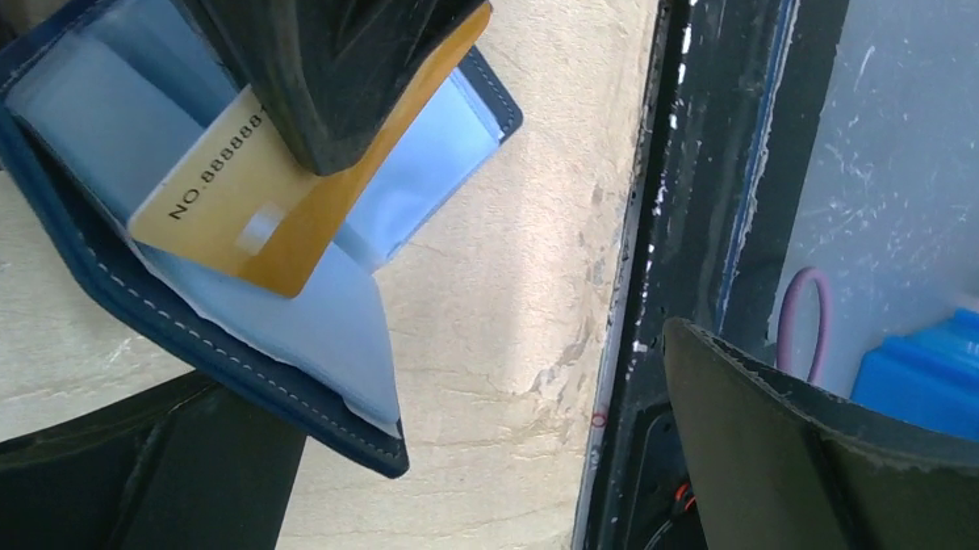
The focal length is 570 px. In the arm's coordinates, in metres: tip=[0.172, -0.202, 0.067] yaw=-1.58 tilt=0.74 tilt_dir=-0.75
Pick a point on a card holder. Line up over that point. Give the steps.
Card holder: pixel (298, 356)
Spot straight below the gripper: (406, 262)
Error right in the picture: about -0.050 m
Error up in the picture: about 0.014 m (measured parallel to the ground, though from here the point appears below the landing spot)
Picture right, in the arm's axes = (cos(yaw), sin(yaw)) = (cos(-1.58), sin(-1.58)) = (-0.009, -1.000)
Picture up, in the arm's axes = (-sin(yaw), cos(yaw)) = (1.000, -0.009)
Move = error right * picture right + error up * picture up = -0.050 * (-0.009, -1.000) + 0.014 * (1.000, -0.009) = (0.014, 0.050) m
Target = tip + move = (0.172, -0.202) + (0.014, 0.050) = (0.186, -0.152) m
Distance to move = sqrt(0.014^2 + 0.050^2) = 0.052 m
Lined up already (within 0.02 m)? 0.052 >= 0.02, so no
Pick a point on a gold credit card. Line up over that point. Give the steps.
Gold credit card: pixel (241, 211)
Spot straight below the gripper: (406, 262)
Error right in the picture: about -0.056 m
Error up in the picture: about 0.043 m
Picture right, in the arm's axes = (cos(yaw), sin(yaw)) = (cos(-1.58), sin(-1.58)) = (-0.009, -1.000)
Picture up, in the arm's axes = (-sin(yaw), cos(yaw)) = (1.000, -0.009)
Move = error right * picture right + error up * picture up = -0.056 * (-0.009, -1.000) + 0.043 * (1.000, -0.009) = (0.044, 0.056) m
Target = tip + move = (0.172, -0.202) + (0.044, 0.056) = (0.216, -0.146) m
Distance to move = sqrt(0.044^2 + 0.056^2) = 0.071 m
Lined up already (within 0.02 m)? 0.071 >= 0.02, so no
